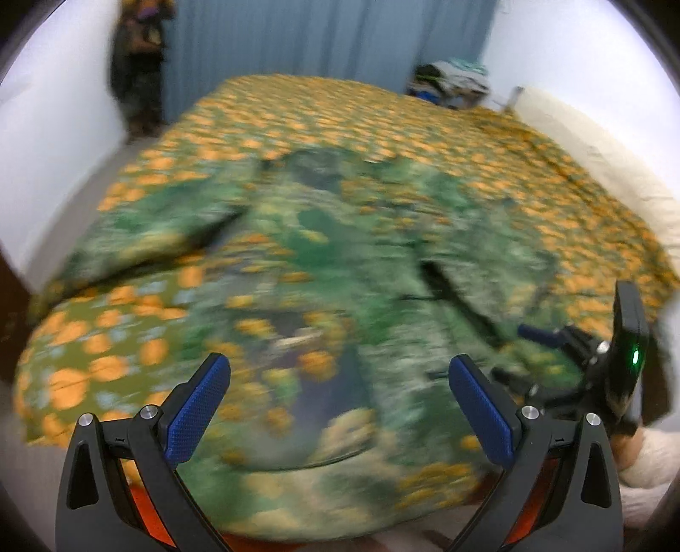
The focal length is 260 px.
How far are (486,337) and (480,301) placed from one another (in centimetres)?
5.4

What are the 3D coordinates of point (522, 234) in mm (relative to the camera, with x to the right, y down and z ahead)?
(313, -82, 366)

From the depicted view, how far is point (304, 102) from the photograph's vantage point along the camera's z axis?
86.7 cm

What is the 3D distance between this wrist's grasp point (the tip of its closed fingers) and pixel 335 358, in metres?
0.094

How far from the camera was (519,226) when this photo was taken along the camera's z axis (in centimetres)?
38.1

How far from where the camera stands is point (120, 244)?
0.261m

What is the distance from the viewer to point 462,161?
2.488ft

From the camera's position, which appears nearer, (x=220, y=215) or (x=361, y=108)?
(x=220, y=215)

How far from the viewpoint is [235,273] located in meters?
0.266

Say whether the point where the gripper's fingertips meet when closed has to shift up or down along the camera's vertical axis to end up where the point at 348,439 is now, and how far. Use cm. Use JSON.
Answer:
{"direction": "down", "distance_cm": 8.1}

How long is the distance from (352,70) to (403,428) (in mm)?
2505

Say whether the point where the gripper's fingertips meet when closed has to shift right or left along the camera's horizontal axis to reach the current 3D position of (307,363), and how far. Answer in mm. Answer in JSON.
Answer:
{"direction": "left", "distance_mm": 25}

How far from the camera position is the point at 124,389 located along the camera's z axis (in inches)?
6.88

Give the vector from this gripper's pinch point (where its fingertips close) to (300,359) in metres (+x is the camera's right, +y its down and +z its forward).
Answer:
(-0.031, 0.029, 0.083)

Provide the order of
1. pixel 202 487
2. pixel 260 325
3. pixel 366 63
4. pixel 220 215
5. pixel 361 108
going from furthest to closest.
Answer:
1. pixel 366 63
2. pixel 361 108
3. pixel 220 215
4. pixel 260 325
5. pixel 202 487

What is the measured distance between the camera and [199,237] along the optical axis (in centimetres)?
30.1

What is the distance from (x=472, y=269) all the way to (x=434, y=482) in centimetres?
27.6

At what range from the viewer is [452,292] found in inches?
11.86

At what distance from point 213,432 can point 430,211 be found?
0.431 m

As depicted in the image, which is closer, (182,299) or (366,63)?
(182,299)

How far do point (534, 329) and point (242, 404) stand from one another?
30.3 cm

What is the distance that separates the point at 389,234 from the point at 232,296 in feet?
0.741

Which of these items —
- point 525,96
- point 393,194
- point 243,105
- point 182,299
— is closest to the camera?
point 182,299

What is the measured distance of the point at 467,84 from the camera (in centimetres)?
167.4

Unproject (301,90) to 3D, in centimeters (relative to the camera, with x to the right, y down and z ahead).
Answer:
(-17.6, -93.1, 102.6)

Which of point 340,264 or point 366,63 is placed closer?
point 340,264

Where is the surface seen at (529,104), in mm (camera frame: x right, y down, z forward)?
(1301, -1214, 1122)
